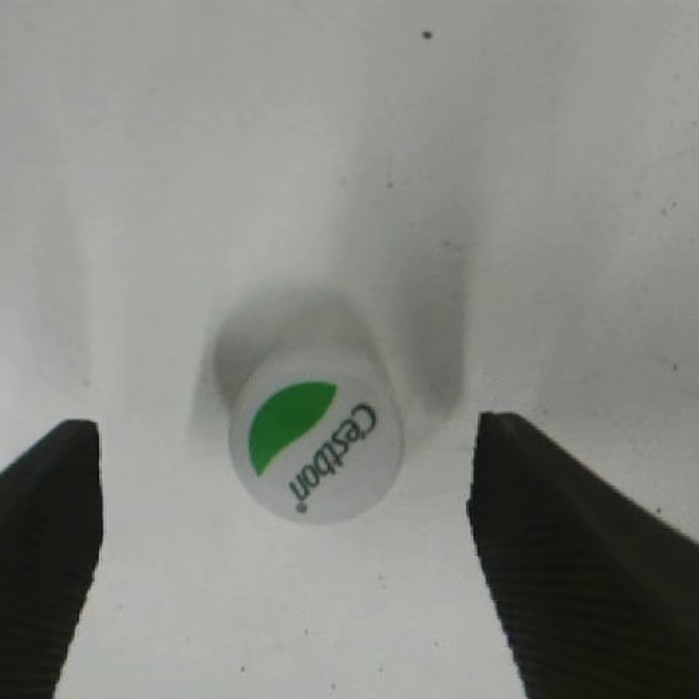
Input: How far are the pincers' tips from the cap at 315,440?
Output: 0.8 centimetres
